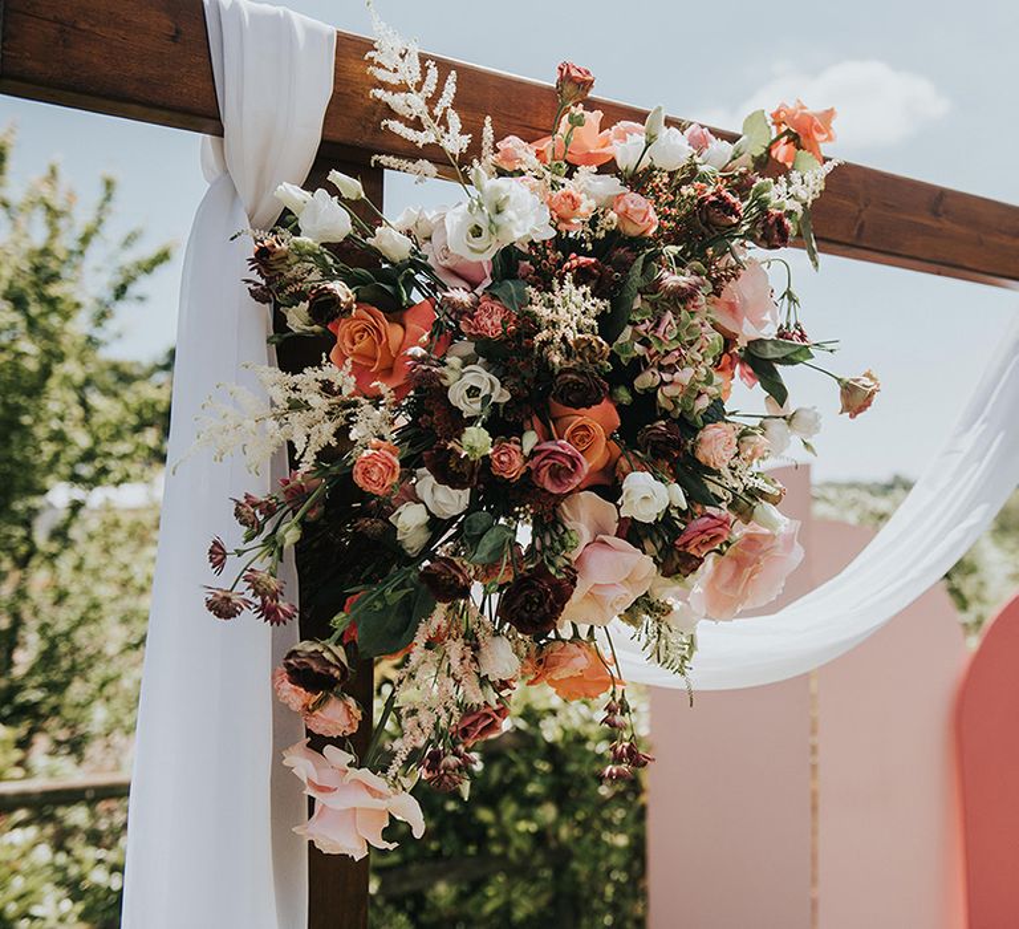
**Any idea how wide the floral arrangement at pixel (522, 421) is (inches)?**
20.8 in

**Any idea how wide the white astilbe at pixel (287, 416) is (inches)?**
3.3 in

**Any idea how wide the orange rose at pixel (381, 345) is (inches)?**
3.7 in

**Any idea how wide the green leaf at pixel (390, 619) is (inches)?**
2.0 in

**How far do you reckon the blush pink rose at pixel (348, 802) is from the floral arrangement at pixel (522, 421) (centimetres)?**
35.4 cm

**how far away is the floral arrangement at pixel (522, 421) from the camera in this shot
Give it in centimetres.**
137.3 cm

